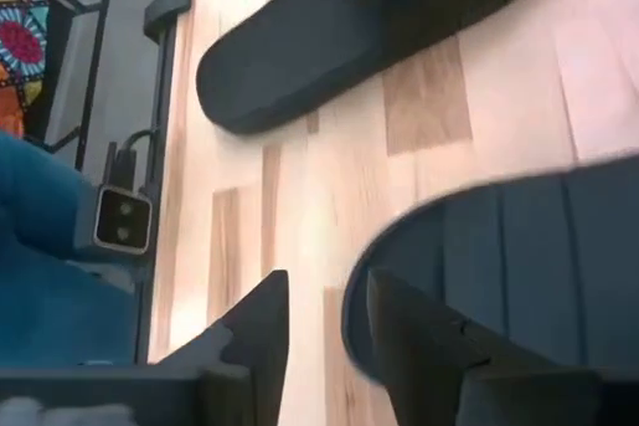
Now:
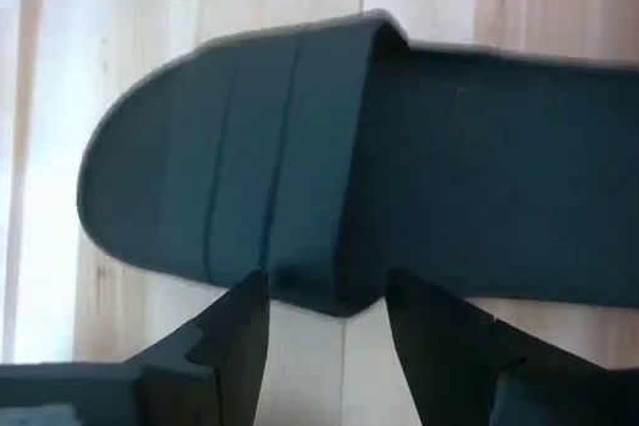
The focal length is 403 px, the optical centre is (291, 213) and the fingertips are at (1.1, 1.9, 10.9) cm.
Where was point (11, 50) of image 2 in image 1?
[256, 212]
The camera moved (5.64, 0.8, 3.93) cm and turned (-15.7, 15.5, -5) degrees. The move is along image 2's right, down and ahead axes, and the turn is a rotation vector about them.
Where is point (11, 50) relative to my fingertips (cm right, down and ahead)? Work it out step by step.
Match in image 1: (256, 212)
Lens distortion: small
Corrected for the turn = (256, 212) rotated by (15.7, -15.5, 5) degrees = (141, 86)
Shift in x = 141 − 11 = 130 px
Pixels from centre = 141 − 291 = -150 px
Depth = (focal length × move right − pixels from centre × move ahead) ÷ shift = (403 × 5.64 − (-150) × 3.93) ÷ 130 = (2272.92 − (-589.5)) ÷ 130 = 2862.42 ÷ 130 = 22.0 cm
Right of the camera ≈ -15.5 cm
Down from the camera ≈ -9.0 cm
Offset = (right, down, depth) − fingertips = (-15.5, -9.0, 22.0) − (1.1, 1.9, 10.9) = (-16.6, -10.9, 11.1) cm
Would closing now pinch that exact spot? no
